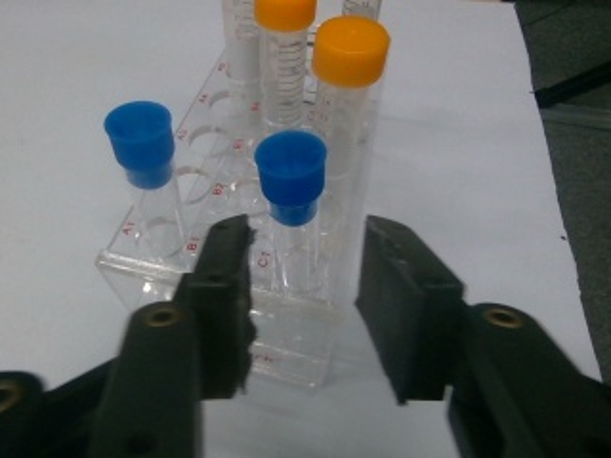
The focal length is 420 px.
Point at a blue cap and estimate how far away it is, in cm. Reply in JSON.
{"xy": [140, 119], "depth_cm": 10.4}
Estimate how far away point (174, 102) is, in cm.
29.0
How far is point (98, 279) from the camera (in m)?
0.209
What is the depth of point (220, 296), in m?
0.074
